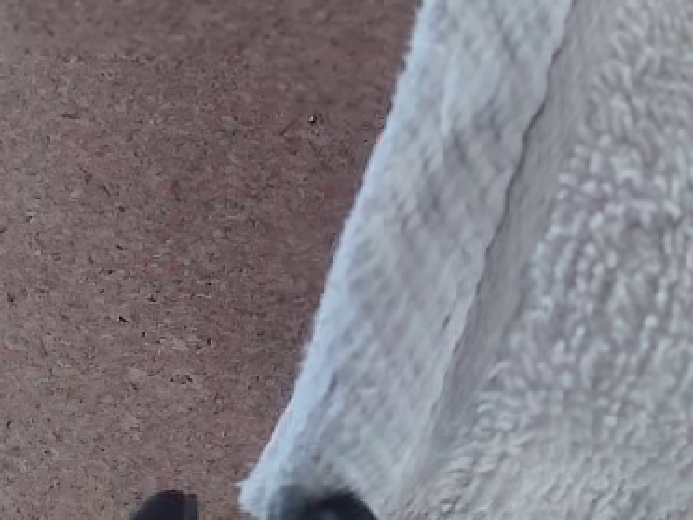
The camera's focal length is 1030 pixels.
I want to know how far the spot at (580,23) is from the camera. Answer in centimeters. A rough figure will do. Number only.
14
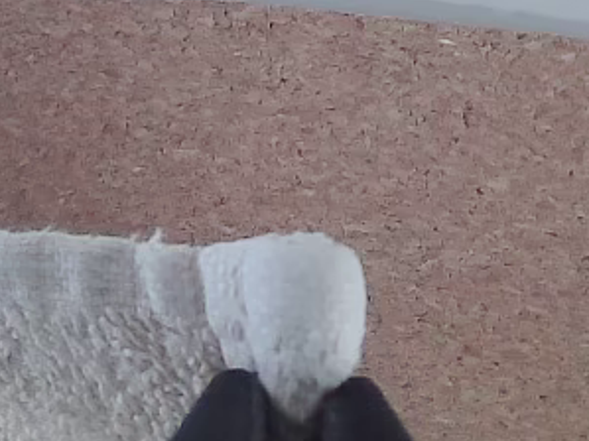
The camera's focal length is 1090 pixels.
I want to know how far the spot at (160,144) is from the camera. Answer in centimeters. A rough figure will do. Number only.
16
